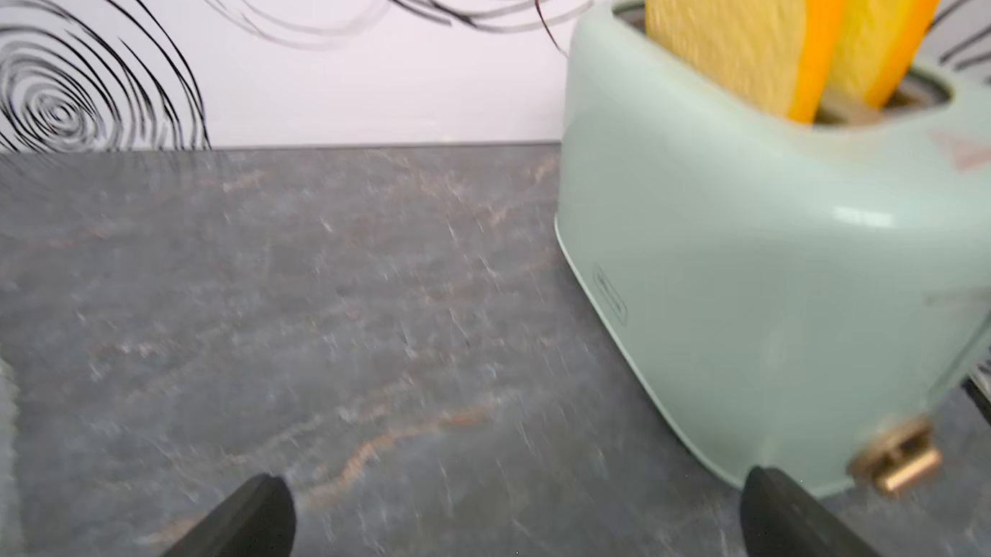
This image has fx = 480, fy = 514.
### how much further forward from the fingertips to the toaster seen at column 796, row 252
Around 2.8 inches.

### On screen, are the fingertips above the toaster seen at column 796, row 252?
No.

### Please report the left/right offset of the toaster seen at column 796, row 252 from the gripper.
Right: 3.5 inches.

